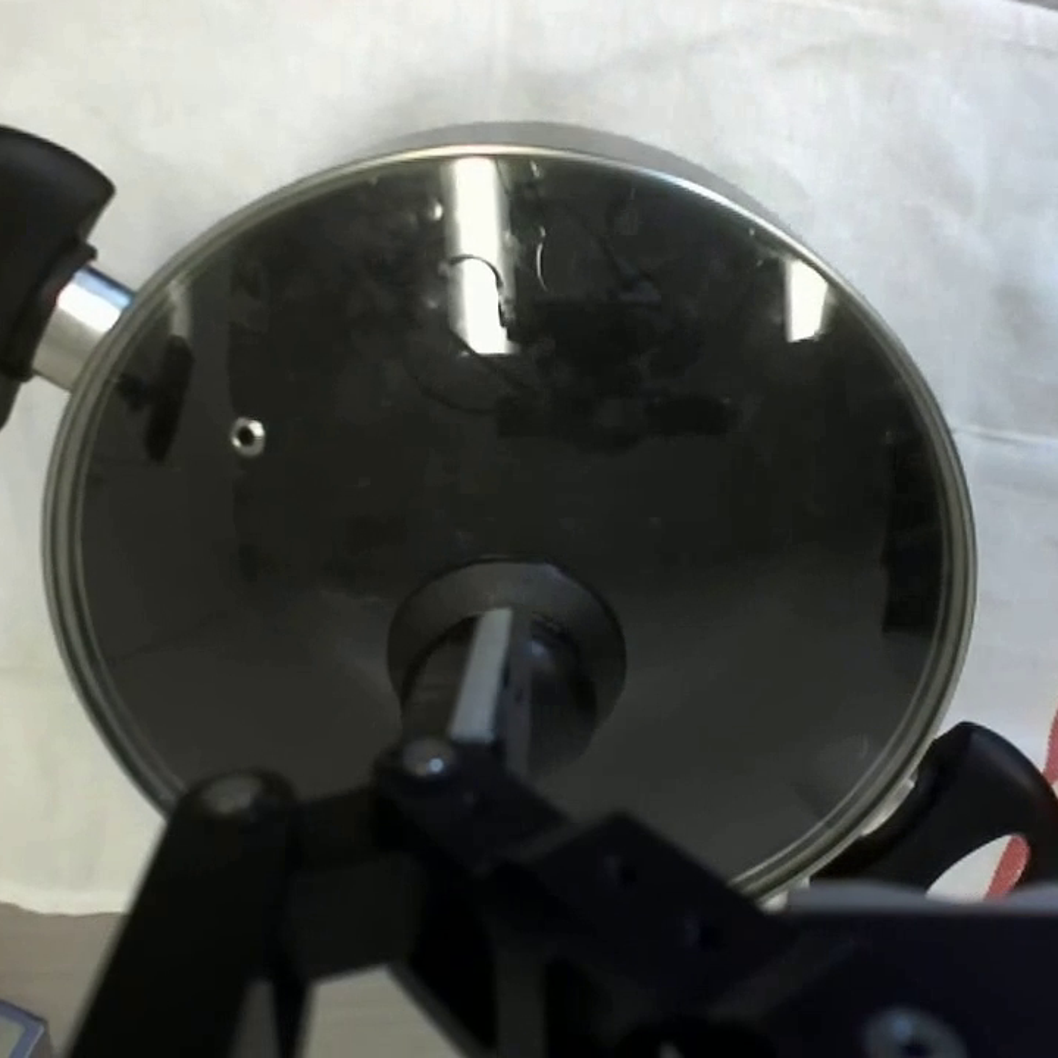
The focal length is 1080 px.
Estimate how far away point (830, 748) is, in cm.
29.8
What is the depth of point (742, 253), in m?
0.247
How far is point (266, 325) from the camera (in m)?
0.252
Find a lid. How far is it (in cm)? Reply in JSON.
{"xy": [492, 354], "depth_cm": 25.3}
